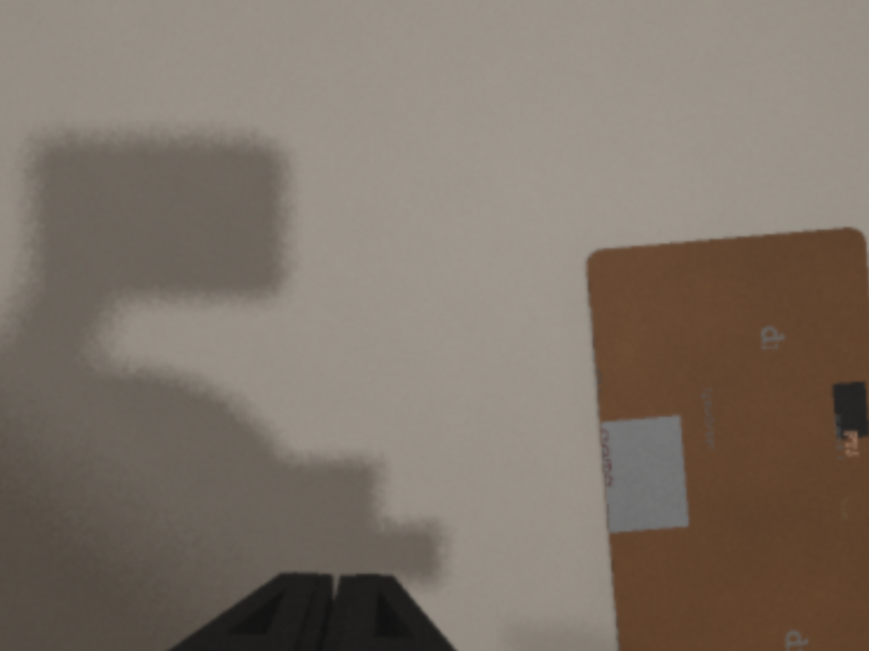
How far apart are the jaw tips and the card, in cm? Number only.
Answer:
8.6
Would you need to slide right to line up with the spot at (144, 368)? Yes or no?
Answer:
No.
find the forward offset of the spot at (24, 167) from the fingertips along the approach axis
[cm] Number only.
Answer:
4.1
The spot at (144, 368): how far in front of the fingers, along the direction the hand points, in cm? Number only.
Answer:
4.1
